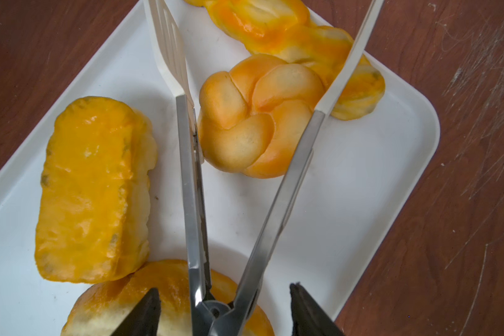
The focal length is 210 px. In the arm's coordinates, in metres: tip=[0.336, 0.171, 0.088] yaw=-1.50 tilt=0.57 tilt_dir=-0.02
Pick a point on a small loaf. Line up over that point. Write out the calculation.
Small loaf: at (92, 188)
Going straight down, the gripper lands at: (223, 258)
Gap right in the picture: about -0.079 m
Gap up in the picture: about 0.049 m
Picture right, in the arm's axes = (cos(yaw), sin(yaw)) = (cos(-1.50), sin(-1.50)) = (0.071, -0.997)
Picture up, in the arm's axes = (-sin(yaw), cos(yaw)) = (0.997, 0.071)
Move = gap right * picture right + gap up * picture up = -0.079 * (0.071, -0.997) + 0.049 * (0.997, 0.071) = (0.043, 0.082) m
New position = tip + move = (0.336, 0.171) + (0.043, 0.082) = (0.379, 0.253) m
Distance to move = sqrt(0.043^2 + 0.082^2) = 0.093 m
Already lined up (within 0.02 m)? 0.093 >= 0.02, so no
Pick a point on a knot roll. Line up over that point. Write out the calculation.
Knot roll: at (256, 118)
Going straight down, the gripper lands at: (223, 258)
Gap right in the picture: about 0.021 m
Gap up in the picture: about 0.097 m
Picture right, in the arm's axes = (cos(yaw), sin(yaw)) = (cos(-1.50), sin(-1.50)) = (0.071, -0.997)
Picture up, in the arm's axes = (-sin(yaw), cos(yaw)) = (0.997, 0.071)
Move = gap right * picture right + gap up * picture up = 0.021 * (0.071, -0.997) + 0.097 * (0.997, 0.071) = (0.098, -0.014) m
New position = tip + move = (0.336, 0.171) + (0.098, -0.014) = (0.434, 0.157) m
Distance to move = sqrt(0.098^2 + (-0.014)^2) = 0.099 m
Already lined up (within 0.02 m)? 0.099 >= 0.02, so no
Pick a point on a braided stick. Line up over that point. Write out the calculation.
Braided stick: at (293, 35)
Going straight down, the gripper lands at: (223, 258)
Gap right in the picture: about 0.049 m
Gap up in the picture: about 0.158 m
Picture right, in the arm's axes = (cos(yaw), sin(yaw)) = (cos(-1.50), sin(-1.50)) = (0.071, -0.997)
Picture up, in the arm's axes = (-sin(yaw), cos(yaw)) = (0.997, 0.071)
Move = gap right * picture right + gap up * picture up = 0.049 * (0.071, -0.997) + 0.158 * (0.997, 0.071) = (0.161, -0.038) m
New position = tip + move = (0.336, 0.171) + (0.161, -0.038) = (0.497, 0.133) m
Distance to move = sqrt(0.161^2 + (-0.038)^2) = 0.165 m
Already lined up (within 0.02 m)? 0.165 >= 0.02, so no
